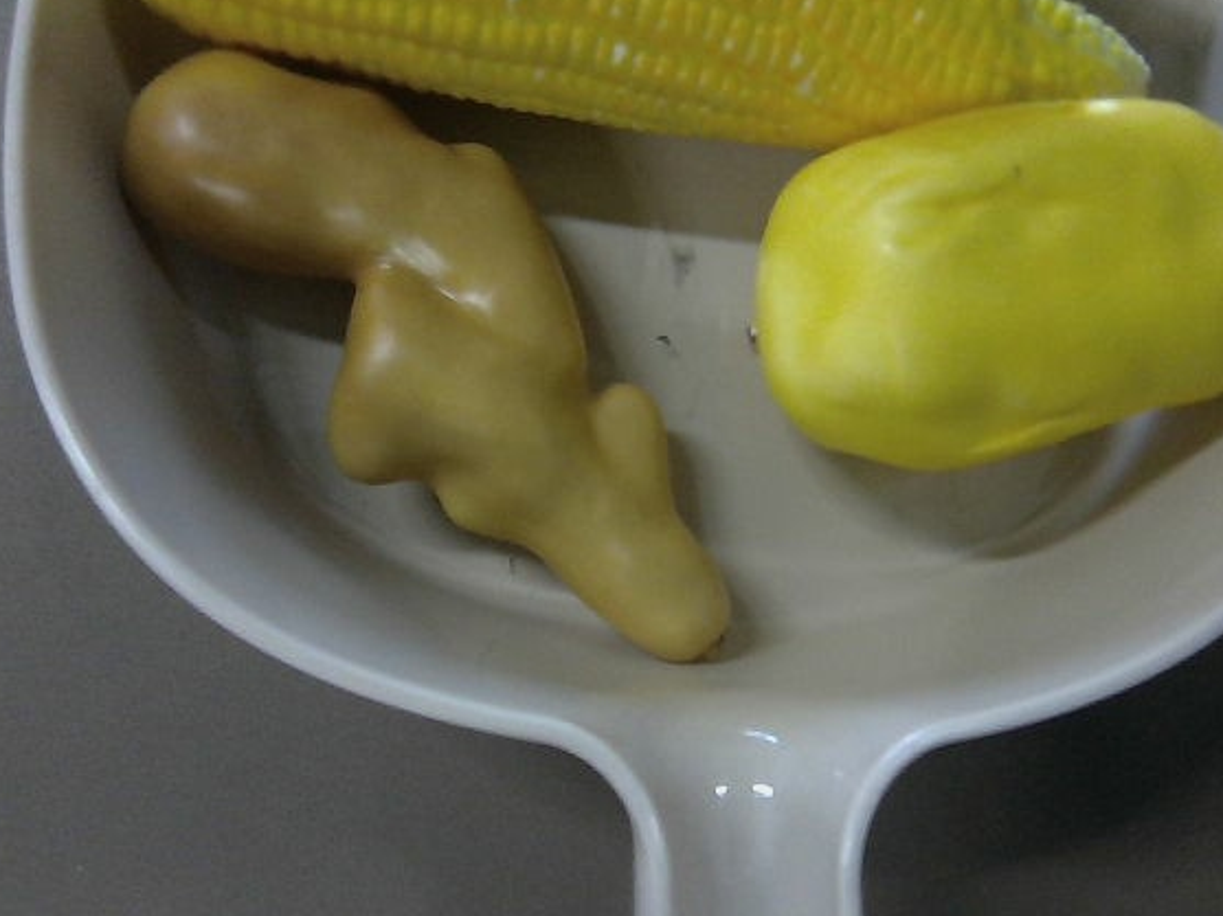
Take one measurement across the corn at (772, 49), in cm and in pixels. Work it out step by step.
Real span ≈ 14.5 cm
Edge pixels: (260, 49), (1131, 49)
Apparent span = 1131 - 260 = 871 px
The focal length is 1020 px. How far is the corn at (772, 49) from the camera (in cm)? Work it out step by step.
Distance = focal length · real span / apparent span = 1020 · 14.5 / 871 = 17.0 cm
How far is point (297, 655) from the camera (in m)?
0.145
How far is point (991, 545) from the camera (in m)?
0.201
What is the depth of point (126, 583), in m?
0.193
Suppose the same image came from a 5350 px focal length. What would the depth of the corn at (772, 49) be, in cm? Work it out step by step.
Distance = focal length · real span / apparent span = 5350 · 14.5 / 871 = 89.1 cm
